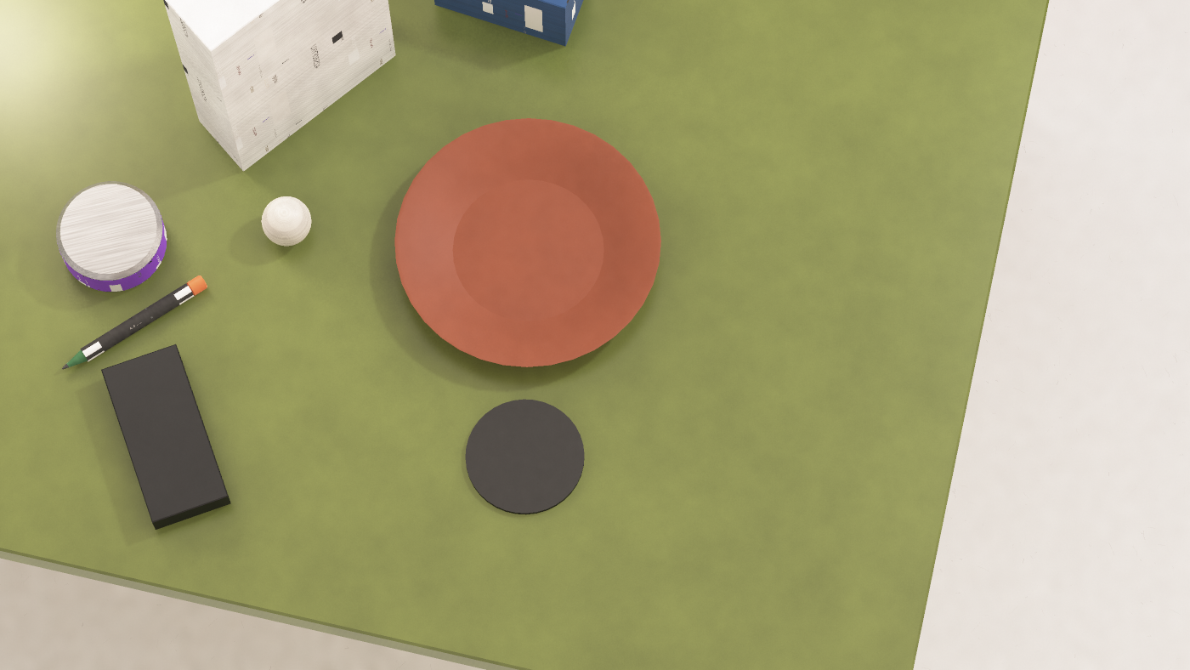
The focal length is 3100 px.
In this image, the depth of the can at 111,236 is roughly 2.5 meters.
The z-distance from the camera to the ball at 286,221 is 2.5 meters.
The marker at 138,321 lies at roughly 2.5 meters from the camera.
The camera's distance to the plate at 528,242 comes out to 2.5 meters.
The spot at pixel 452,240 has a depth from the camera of 2.5 meters.
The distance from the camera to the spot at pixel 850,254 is 2.5 meters.
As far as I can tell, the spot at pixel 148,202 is 2.5 meters from the camera.
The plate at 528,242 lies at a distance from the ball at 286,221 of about 0.2 meters.
